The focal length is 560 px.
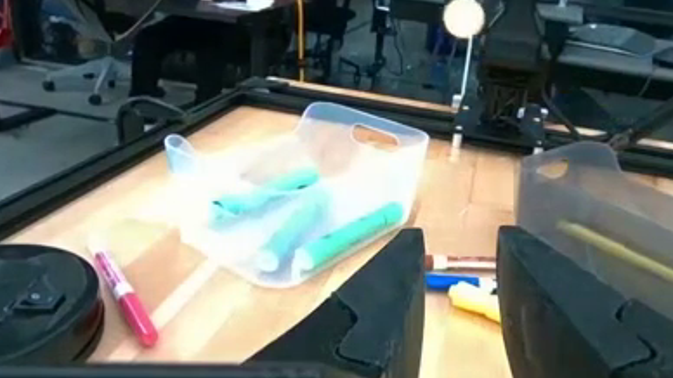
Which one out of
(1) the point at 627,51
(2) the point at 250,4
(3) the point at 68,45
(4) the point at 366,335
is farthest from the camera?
(3) the point at 68,45

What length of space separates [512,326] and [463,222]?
452mm

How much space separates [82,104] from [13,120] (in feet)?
1.283

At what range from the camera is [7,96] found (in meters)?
3.295

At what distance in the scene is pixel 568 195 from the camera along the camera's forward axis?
0.410 metres

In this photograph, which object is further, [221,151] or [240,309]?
[221,151]

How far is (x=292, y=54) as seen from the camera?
96.94 inches

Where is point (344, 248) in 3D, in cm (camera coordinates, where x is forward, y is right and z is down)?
(45.7, 0.8, 4.7)

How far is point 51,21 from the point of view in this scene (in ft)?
12.054

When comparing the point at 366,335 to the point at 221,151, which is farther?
the point at 221,151

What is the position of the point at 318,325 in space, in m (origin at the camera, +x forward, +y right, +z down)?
(0.068, -0.002, 0.016)

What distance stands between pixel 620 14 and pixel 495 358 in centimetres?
337.6

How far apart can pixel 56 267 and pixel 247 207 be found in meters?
0.137

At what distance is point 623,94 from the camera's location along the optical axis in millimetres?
1057

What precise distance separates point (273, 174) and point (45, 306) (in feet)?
0.895

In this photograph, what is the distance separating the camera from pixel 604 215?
389 mm

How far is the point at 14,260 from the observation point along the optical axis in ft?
1.255

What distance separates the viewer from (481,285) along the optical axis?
0.427 metres

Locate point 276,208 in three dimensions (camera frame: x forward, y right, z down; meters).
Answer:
(0.438, -0.044, 0.015)

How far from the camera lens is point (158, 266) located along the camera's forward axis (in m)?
0.441

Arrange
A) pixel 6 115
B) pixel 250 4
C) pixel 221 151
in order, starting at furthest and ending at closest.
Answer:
pixel 6 115 → pixel 250 4 → pixel 221 151

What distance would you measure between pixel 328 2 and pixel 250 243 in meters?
3.068
